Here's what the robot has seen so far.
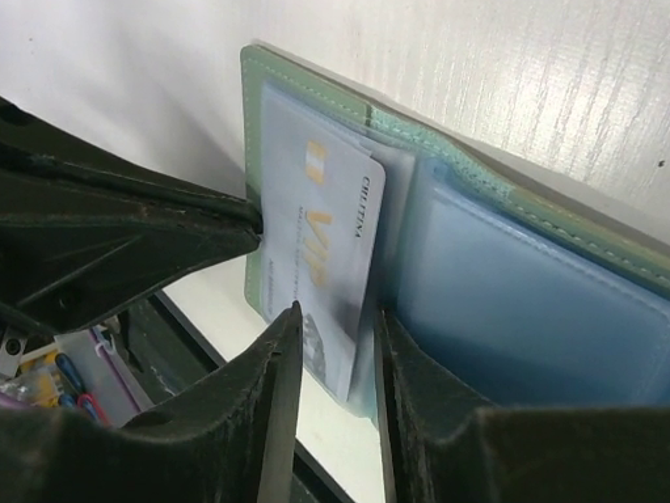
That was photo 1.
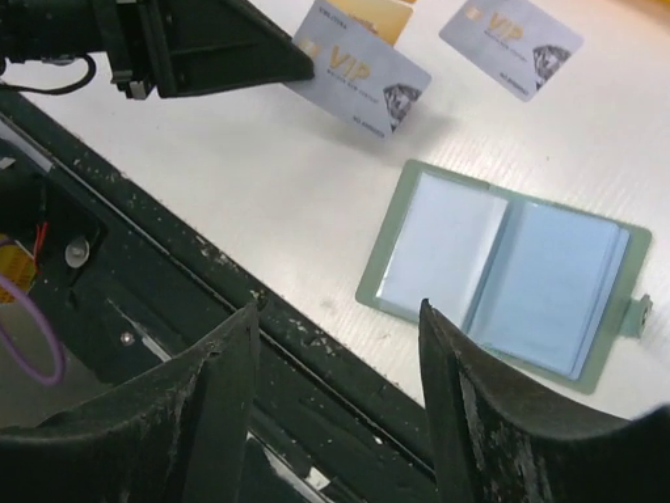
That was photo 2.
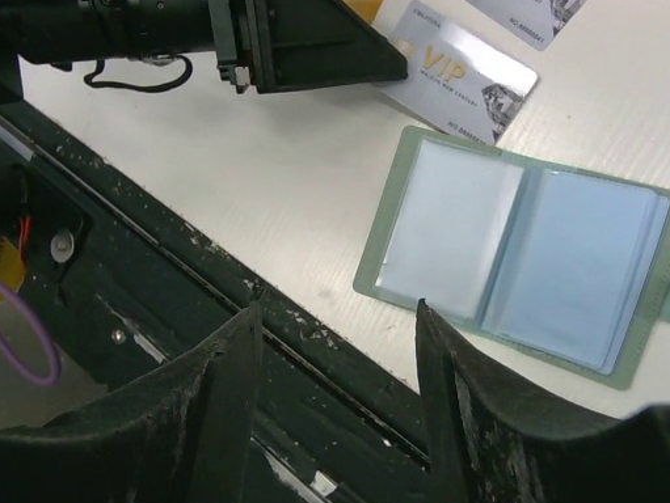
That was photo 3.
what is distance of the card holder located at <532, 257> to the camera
27.3cm.
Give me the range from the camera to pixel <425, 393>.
13.4cm.
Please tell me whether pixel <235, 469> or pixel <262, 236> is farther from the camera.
Pixel <262, 236>.
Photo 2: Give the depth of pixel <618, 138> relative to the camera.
30.8cm.
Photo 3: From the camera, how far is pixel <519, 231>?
27.7cm.
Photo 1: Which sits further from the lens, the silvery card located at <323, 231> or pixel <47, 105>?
Pixel <47, 105>.
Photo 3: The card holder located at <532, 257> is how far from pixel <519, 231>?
1.6cm.
